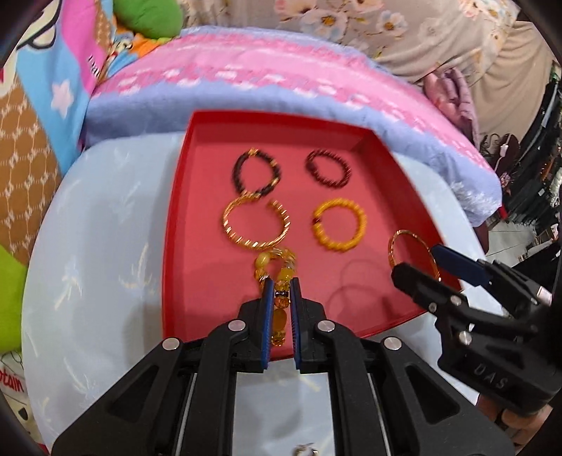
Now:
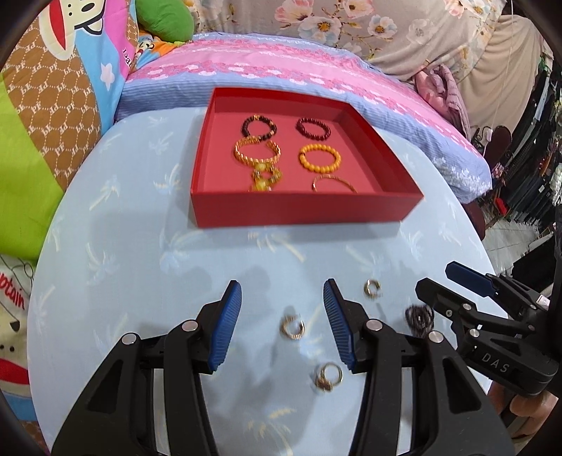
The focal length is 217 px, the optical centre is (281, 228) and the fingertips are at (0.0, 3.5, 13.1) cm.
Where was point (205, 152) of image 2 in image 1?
[180, 227]
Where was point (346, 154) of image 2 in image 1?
[370, 207]
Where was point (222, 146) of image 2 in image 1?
[207, 209]
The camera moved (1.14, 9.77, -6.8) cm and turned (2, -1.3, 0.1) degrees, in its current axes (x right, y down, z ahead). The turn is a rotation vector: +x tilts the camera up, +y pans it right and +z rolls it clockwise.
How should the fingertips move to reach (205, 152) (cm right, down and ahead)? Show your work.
Same point in image 1: (180, 227)
Lens distortion: too large to triangulate
Depth by eye: about 22.7 cm
Right of the camera: about -8.7 cm
Down from the camera: about -8.7 cm
Offset = (right, down, depth) - fingertips = (-8.7, -8.7, 22.7) - (0.0, 3.5, 13.1) = (-8.7, -12.2, 9.6) cm
Would closing now pinch that exact spot? no
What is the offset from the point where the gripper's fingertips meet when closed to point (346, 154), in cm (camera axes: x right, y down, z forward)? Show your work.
Same point in image 1: (370, 207)
Lens distortion: too large to triangulate
Depth by eye: about 30.7 cm
Right of the camera: about 10.0 cm
Down from the camera: about -11.3 cm
Offset = (right, down, depth) - fingertips = (10.0, -11.3, 30.7) - (0.0, 3.5, 13.1) = (10.0, -14.8, 17.6) cm
Would closing now pinch that exact spot? no
